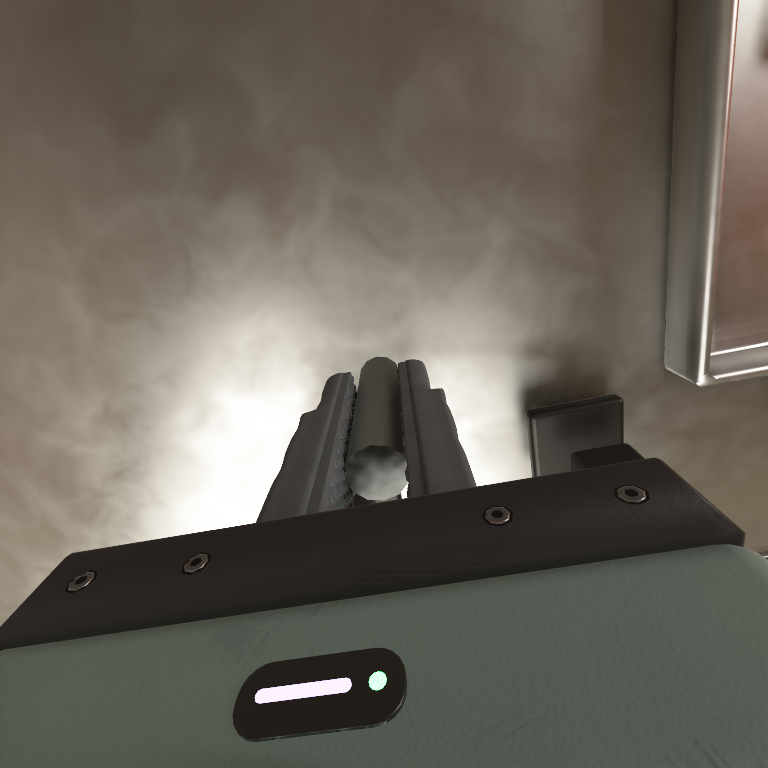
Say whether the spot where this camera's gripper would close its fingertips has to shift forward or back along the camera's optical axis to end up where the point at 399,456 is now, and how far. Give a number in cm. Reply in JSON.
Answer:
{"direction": "back", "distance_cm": 6.1}

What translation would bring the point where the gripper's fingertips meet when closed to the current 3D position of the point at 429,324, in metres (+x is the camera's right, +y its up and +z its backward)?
(0.048, 0.064, -0.239)

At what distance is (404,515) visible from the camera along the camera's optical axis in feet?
0.232

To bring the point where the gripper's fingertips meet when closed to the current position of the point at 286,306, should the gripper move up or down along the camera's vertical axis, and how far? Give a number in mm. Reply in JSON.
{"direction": "up", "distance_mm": 81}

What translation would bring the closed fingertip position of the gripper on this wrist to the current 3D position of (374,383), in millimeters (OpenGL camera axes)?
(-2, 3, 17)

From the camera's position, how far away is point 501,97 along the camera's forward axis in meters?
0.354

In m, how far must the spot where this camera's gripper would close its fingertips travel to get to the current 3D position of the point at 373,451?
0.064

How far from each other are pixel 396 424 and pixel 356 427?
0.044 ft

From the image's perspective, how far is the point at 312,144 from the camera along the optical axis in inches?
14.41

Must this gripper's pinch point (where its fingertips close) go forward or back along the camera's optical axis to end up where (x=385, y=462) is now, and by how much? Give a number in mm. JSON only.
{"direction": "back", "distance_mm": 61}

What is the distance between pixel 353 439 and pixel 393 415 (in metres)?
0.018

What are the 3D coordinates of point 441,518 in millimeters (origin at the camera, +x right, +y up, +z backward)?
(9, -22, -68)

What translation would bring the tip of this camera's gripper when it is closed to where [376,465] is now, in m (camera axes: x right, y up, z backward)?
(0.000, -0.021, 0.060)

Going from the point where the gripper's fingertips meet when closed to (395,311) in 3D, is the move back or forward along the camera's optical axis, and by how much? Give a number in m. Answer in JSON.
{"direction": "forward", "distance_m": 0.235}

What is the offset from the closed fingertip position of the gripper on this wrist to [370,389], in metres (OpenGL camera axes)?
(-0.003, 0.001, 0.021)

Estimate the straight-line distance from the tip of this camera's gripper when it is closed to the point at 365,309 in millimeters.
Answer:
247

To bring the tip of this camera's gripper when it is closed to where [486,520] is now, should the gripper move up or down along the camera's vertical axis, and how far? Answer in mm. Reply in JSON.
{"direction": "down", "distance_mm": 18}

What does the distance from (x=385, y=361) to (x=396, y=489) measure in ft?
0.262

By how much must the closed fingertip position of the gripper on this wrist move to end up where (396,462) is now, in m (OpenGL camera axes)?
(0.006, -0.020, 0.061)

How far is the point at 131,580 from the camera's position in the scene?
6.9 cm
